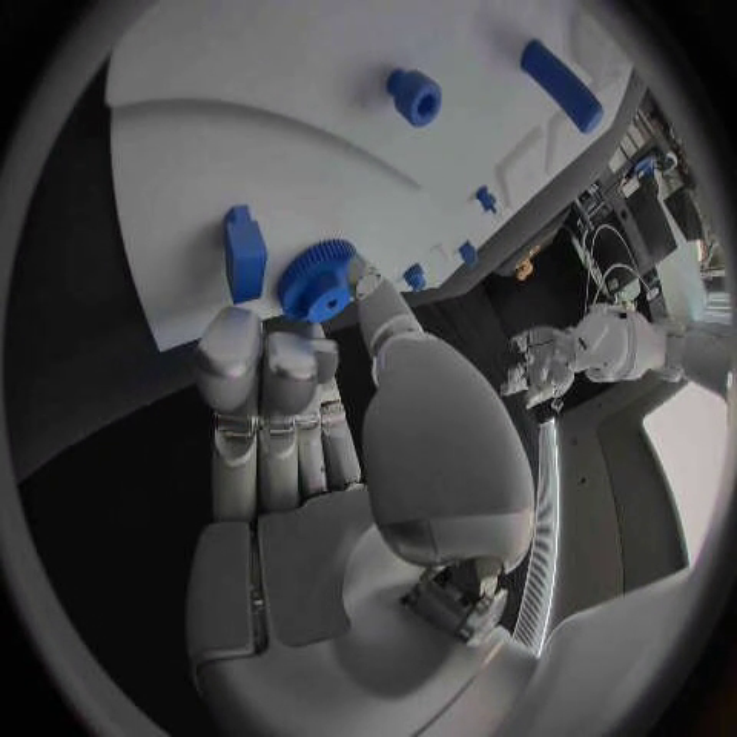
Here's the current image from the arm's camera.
- how much further back is pixel x=493, y=223 compared to pixel x=247, y=264
[millimetres] Roughly is fine.
- 170 millimetres
- Give the depth of pixel x=290, y=201 relative to the camera. [millimetres] Roughly is fine.
- 82 millimetres
- Pixel x=444, y=145 from pixel x=343, y=154, distance? [millimetres] Roughly is fine.
- 65 millimetres
- Depth reading at pixel x=384, y=151? [millimetres] Roughly is fine.
- 82 millimetres
- Out of pixel x=530, y=309 and pixel x=343, y=154, which is closer in?
- pixel x=343, y=154
- Depth to pixel x=444, y=145, please. [millimetres] Roughly is fine.
- 89 millimetres
